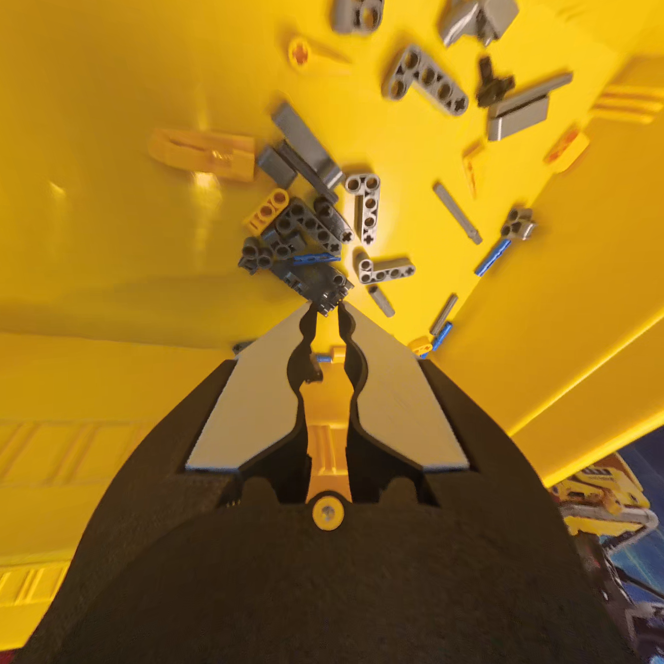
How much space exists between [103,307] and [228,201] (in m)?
0.090

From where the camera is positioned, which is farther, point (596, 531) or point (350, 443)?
point (596, 531)

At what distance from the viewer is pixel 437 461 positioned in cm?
6.5

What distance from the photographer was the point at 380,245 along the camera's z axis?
0.477 feet

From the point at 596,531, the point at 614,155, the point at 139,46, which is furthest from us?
the point at 596,531

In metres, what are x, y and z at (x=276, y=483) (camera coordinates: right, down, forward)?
(-0.014, 0.039, 0.073)

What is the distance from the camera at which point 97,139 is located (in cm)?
10.1

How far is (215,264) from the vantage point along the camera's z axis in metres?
0.140

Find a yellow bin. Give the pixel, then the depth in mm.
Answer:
(106,215), 118 mm

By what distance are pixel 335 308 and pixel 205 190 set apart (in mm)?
88

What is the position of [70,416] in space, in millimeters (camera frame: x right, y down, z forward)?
(-124, 40, 132)

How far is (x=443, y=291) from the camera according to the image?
174mm

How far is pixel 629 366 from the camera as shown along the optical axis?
107mm

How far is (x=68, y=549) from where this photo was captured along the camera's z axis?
10.4cm

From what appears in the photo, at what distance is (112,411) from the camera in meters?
0.139

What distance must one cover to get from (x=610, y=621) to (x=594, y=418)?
0.315ft

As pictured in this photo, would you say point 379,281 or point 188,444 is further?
point 379,281

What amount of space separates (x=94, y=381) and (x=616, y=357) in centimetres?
24.0
